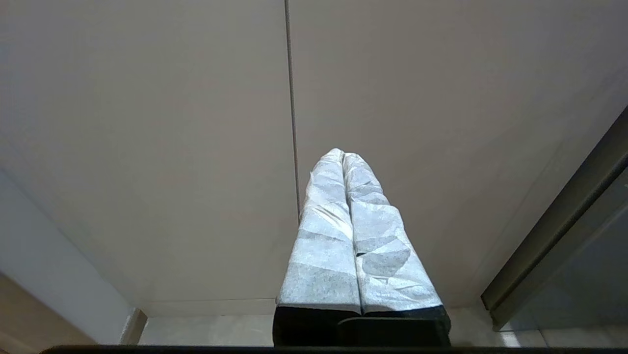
<question>Which one's nearer, point (x=199, y=185) or point (x=372, y=68)?</question>
<answer>Point (x=372, y=68)</answer>
<question>How far is point (x=158, y=237) from where the picture was taken?</question>
<answer>64.9 cm</answer>
<question>Roughly how far is point (x=86, y=240) from point (x=199, y=185) in the actual scene?</question>
<answer>31.6 cm</answer>
<question>If I'm looking through this camera, how far away is point (x=114, y=65)?</question>
<answer>40.6 cm</answer>
<question>I need to know which of point (x=493, y=287) and point (x=86, y=240) is farther from the camera.</question>
<answer>Point (x=493, y=287)</answer>
